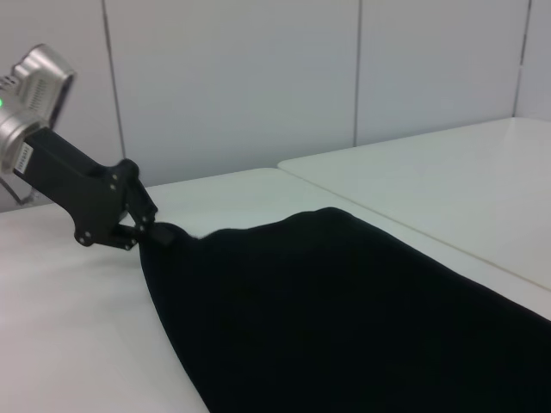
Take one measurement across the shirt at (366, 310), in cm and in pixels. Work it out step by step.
True size: about 29.6 cm
Endpoints: (157, 310), (529, 310)
Size in the image = 529 - 157 = 372 px
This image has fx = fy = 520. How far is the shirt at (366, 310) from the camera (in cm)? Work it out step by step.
Distance = focal length * true size / size in the image = 520 * 29.6 / 372 = 41.4 cm
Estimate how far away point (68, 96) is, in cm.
72.2
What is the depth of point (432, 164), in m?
0.807
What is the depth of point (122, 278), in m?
0.498
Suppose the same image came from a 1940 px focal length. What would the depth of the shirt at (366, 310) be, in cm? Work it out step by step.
Distance = focal length * true size / size in the image = 1940 * 29.6 / 372 = 154.4 cm
